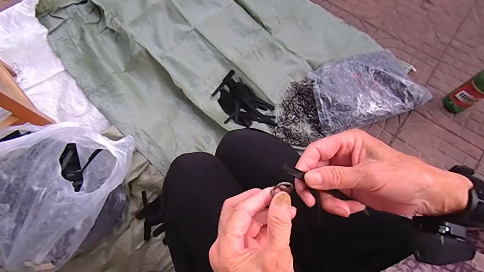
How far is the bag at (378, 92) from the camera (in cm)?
83.1
